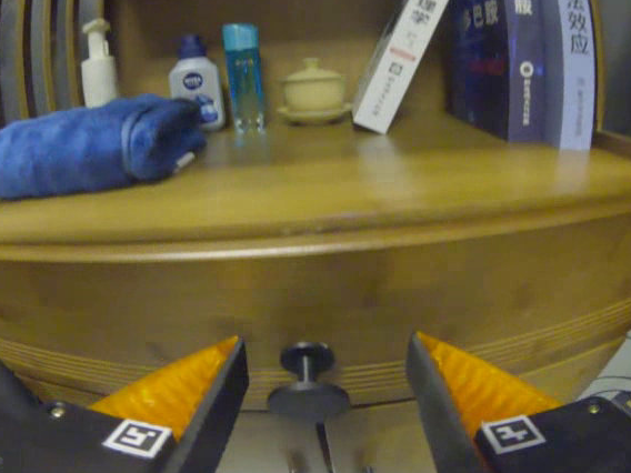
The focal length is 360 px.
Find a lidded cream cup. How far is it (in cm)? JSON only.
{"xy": [314, 91], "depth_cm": 36.2}
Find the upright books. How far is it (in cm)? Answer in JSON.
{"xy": [529, 30], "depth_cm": 23.4}
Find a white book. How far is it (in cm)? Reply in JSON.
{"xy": [410, 36], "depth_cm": 28.5}
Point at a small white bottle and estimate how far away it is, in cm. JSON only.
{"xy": [198, 82], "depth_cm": 38.1}
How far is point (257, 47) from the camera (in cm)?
36.1
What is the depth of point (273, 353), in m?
0.16
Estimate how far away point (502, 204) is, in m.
0.16
